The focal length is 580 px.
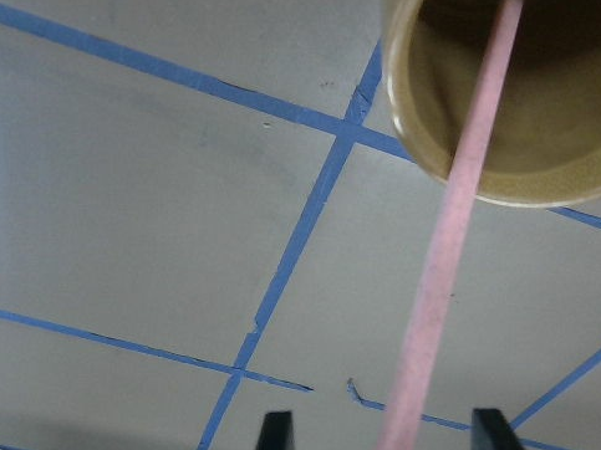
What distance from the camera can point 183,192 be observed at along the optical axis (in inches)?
13.09

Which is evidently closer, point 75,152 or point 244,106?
point 244,106

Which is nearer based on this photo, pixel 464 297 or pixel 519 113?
pixel 519 113

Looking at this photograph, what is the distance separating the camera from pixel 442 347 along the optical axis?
41.2 centimetres

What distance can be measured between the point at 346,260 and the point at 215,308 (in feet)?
0.35

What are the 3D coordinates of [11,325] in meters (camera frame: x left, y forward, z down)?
(0.213, 0.441, 0.074)

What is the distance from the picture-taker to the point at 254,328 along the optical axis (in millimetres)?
418

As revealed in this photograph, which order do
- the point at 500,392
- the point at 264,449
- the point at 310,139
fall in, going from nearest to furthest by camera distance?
1. the point at 264,449
2. the point at 310,139
3. the point at 500,392

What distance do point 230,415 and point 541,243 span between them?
313mm

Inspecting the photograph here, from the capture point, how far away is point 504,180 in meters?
0.15

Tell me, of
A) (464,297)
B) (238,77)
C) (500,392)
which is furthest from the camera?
(500,392)

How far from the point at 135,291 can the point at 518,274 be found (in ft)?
0.83

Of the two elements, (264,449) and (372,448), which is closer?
(264,449)

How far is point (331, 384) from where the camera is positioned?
46.1 cm

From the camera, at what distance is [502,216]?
0.32m

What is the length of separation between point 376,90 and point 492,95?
132 millimetres

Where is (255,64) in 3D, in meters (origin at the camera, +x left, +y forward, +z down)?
(0.021, 0.272, -0.075)

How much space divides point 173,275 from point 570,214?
24.9 cm

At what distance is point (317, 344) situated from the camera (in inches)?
16.73

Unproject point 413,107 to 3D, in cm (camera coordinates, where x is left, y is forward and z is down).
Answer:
(-2.8, 13.9, -2.9)

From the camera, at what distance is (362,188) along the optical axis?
31.8cm

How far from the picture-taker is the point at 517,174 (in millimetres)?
152

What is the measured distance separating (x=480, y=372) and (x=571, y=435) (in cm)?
13.4
